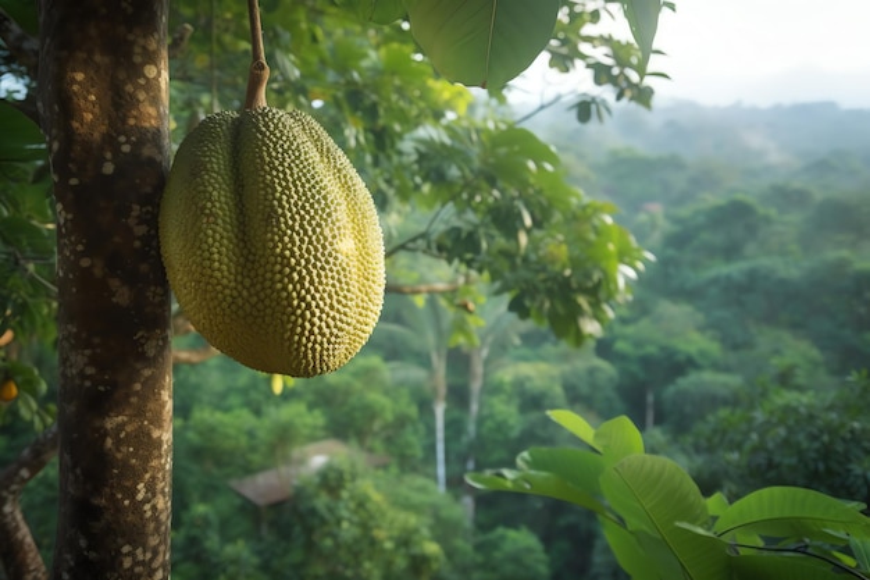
1. What does the thin branch at (425,287) measure across? Roughly is fine.
2 cm
2. 80 cm: is the jackfruit at (271,241) wider than that? Yes or no?
no
3. The jackfruit at (271,241) and the thin branch at (425,287): which one is nearer to the camera?
the jackfruit
4. How distant is the thin branch at (425,287) from the jackfruit at (271,241)? Roughly is fine.
135 cm
